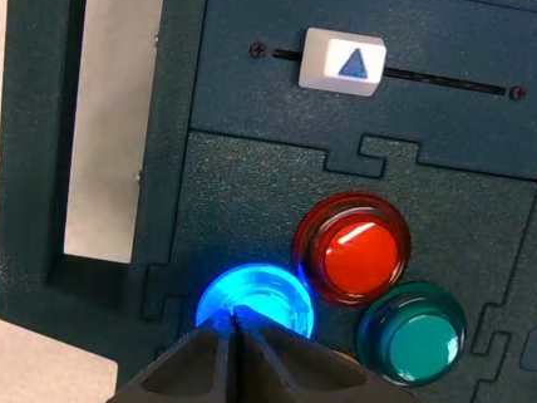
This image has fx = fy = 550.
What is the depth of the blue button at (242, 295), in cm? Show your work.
True size: about 2.8 cm
Edge pixels: (205, 291), (311, 303)
Size in pixels = sqrt((311 - 205)^2 + (303 - 291)^2) = 107 px
Distance = focal length * true size / size in pixels = 550 * 2.8 / 107 = 14.4 cm
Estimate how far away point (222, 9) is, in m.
0.133
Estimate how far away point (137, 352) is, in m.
0.156
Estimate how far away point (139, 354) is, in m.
0.157
